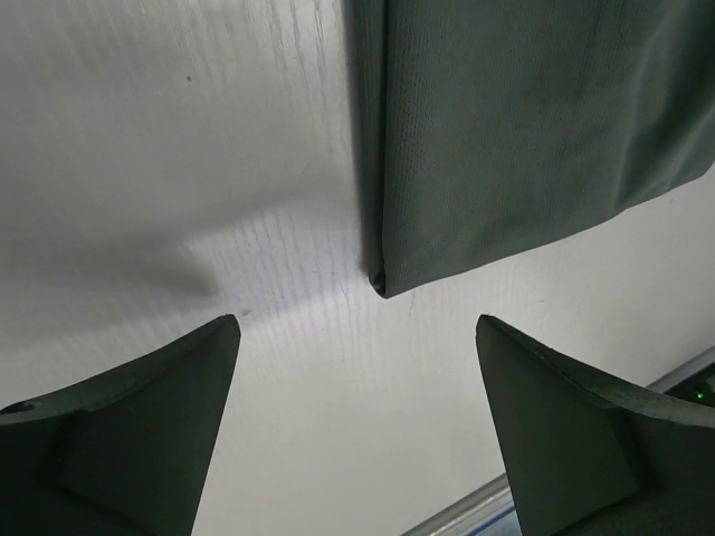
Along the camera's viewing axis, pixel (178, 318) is 15.4 centimetres out.
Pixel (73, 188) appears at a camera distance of 11.5 centimetres.
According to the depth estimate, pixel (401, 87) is 13.0 centimetres from the camera.
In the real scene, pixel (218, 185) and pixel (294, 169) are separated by 2.4 centimetres, point to point.
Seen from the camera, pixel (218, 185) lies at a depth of 13.1 centimetres.
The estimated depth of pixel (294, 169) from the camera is 13.7 centimetres.
